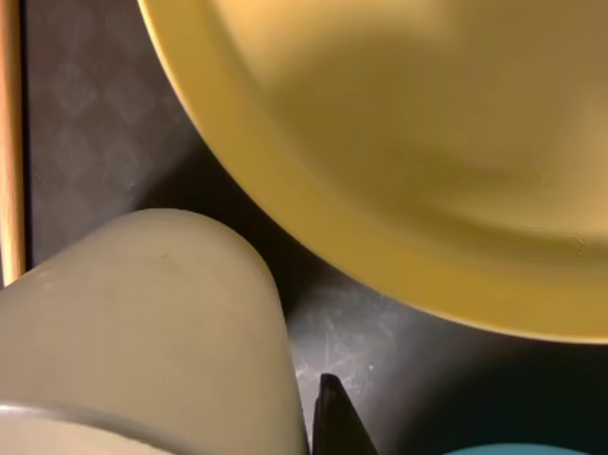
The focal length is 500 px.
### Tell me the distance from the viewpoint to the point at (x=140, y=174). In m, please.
0.137

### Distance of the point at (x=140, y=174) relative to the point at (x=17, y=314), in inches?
2.9

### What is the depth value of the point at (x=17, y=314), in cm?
7.0

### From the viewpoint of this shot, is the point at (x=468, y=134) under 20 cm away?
yes

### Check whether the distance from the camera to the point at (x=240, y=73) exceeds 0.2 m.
no

